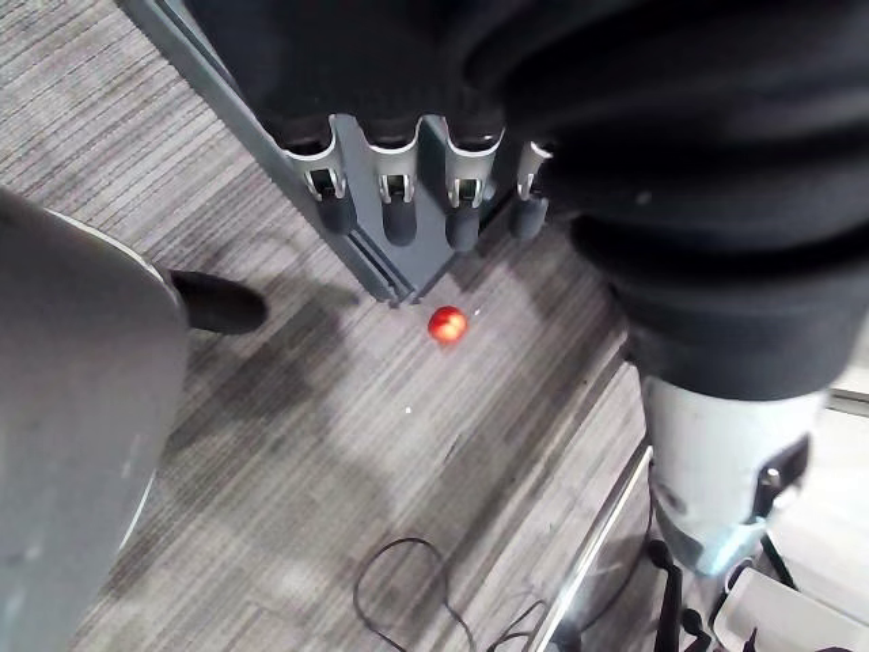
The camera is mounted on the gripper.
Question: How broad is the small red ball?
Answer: Around 0.056 m.

